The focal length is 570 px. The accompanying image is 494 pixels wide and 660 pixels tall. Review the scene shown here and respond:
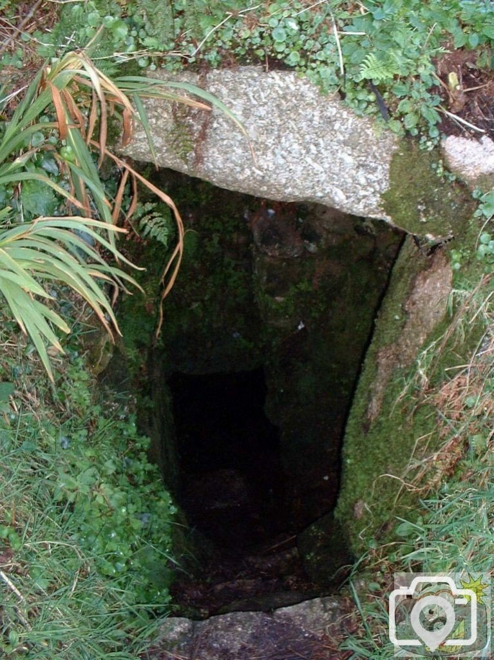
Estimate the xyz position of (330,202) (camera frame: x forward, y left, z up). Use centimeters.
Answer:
(216, -32, 49)

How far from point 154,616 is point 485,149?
6.66 feet

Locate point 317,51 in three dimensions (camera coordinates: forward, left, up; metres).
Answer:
(1.94, -0.24, 0.95)

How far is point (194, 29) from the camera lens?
6.39ft

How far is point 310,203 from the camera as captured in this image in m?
3.59

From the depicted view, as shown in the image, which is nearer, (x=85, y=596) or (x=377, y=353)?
(x=85, y=596)

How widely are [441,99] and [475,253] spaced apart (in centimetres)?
54

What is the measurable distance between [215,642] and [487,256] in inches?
63.9

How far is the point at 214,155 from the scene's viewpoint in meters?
2.11

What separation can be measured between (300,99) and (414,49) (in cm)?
40

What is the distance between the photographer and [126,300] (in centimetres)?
281

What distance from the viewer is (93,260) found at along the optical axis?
230cm

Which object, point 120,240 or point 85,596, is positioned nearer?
point 85,596

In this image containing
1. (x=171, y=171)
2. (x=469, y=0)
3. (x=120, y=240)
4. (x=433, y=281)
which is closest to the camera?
(x=469, y=0)

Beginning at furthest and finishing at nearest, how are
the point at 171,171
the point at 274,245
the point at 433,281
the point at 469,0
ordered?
the point at 274,245
the point at 171,171
the point at 433,281
the point at 469,0

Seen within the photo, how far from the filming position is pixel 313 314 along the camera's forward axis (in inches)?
149

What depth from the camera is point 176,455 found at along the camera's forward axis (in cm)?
361

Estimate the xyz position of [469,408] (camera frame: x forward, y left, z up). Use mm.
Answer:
(1868, -734, -258)

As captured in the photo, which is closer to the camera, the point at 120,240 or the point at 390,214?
the point at 390,214

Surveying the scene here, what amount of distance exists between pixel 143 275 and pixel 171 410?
1178 mm

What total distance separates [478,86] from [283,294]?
6.68 ft

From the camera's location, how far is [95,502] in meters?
2.06

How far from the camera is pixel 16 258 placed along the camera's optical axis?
1.65m
